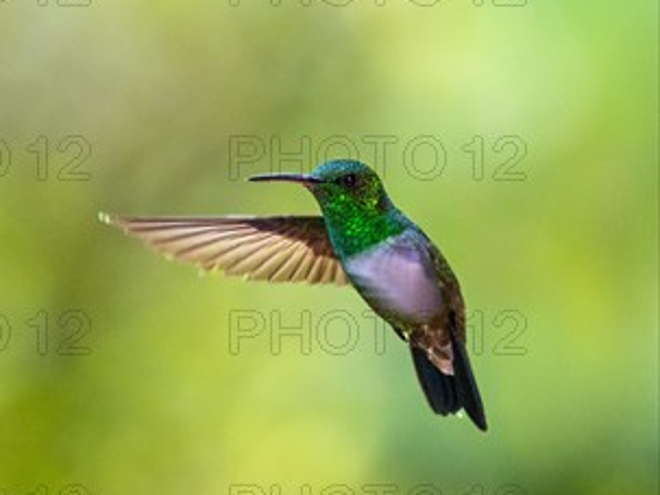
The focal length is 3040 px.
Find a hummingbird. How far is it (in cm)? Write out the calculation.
Location: (351, 260)
Endpoints: (99, 216), (460, 326)
Span in the image = sqrt((460 - 99)^2 + (326 - 216)^2) = 377 px
Physical span: about 8.8 cm
Depth = focal length * physical span / span in the image = 3040 * 8.8 / 377 = 71.0 cm
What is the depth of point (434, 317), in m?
0.70
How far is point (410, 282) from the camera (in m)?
0.69
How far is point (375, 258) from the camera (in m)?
0.70
